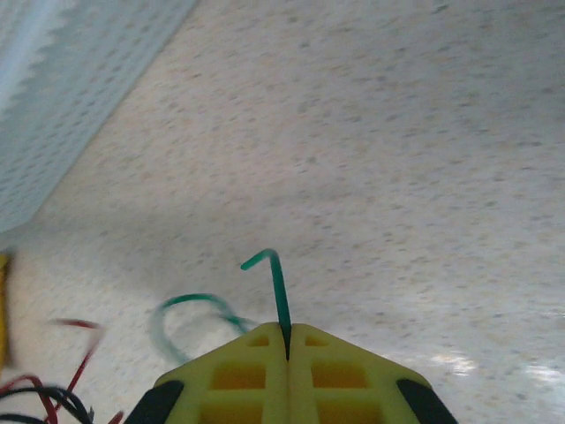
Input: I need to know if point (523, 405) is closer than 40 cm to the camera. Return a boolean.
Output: True
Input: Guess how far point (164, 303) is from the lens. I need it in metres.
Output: That's 0.268 m.
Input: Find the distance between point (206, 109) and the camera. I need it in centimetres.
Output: Approximately 23.5 cm.
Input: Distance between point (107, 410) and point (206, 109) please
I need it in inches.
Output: They're about 11.0 in apart.
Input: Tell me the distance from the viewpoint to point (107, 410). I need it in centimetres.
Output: Looks like 30.8 cm.
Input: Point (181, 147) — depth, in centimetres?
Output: That's 24.6 cm.
